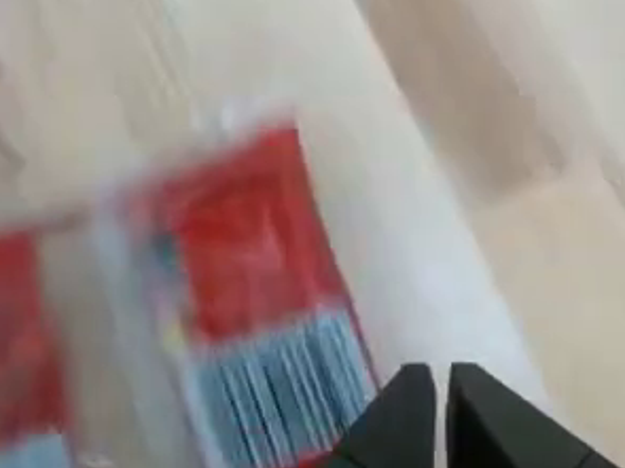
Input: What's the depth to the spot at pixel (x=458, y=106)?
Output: 19.6 centimeters
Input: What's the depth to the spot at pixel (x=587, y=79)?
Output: 19.8 centimeters
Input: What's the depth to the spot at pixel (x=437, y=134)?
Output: 19.3 centimeters
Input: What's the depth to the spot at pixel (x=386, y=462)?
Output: 6.8 centimeters
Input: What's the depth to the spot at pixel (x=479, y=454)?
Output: 7.6 centimeters
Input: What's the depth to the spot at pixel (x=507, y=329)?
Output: 17.3 centimeters
